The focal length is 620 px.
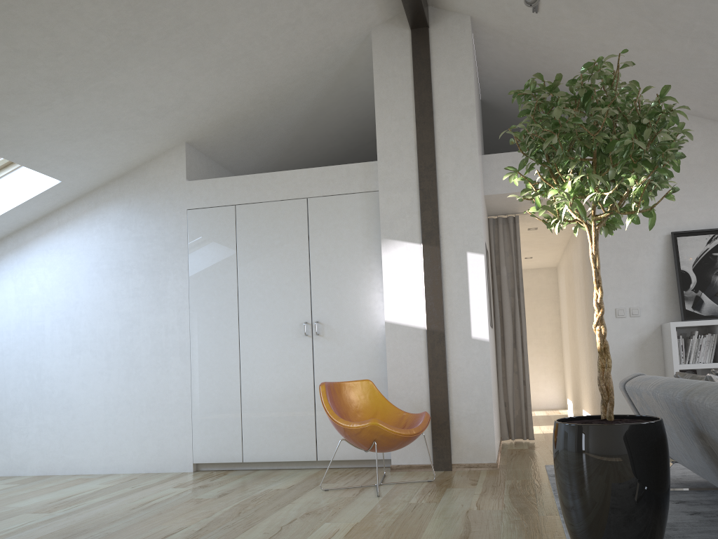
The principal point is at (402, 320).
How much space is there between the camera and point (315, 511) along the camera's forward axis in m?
3.55

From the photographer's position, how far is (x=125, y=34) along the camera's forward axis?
398 centimetres

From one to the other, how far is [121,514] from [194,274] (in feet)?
7.42

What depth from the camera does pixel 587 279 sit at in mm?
6298

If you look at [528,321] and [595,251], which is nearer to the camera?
[595,251]

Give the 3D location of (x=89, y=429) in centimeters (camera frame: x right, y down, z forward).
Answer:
(-272, 94, 542)

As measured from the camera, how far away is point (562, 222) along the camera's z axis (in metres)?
2.76

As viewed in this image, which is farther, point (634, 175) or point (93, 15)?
point (93, 15)

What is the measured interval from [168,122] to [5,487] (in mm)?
3186

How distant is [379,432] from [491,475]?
1002 mm

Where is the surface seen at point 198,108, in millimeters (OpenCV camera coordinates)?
(-1655, -1730, 5065)

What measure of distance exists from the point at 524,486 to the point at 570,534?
5.09ft

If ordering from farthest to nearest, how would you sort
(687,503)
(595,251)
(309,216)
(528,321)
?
(528,321) → (309,216) → (687,503) → (595,251)

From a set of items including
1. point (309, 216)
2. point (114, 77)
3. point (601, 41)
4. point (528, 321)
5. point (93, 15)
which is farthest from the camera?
point (528, 321)

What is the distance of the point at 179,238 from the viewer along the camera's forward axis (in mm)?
5395

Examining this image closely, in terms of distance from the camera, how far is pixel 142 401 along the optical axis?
536 centimetres

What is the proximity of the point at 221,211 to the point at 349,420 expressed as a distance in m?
2.23

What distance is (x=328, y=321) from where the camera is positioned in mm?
5112

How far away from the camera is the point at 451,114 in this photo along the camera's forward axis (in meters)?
4.88

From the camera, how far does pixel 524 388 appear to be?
6279 millimetres

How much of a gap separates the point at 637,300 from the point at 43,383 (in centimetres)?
525

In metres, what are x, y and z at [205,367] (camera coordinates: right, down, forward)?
(-1.67, 0.39, 5.28)
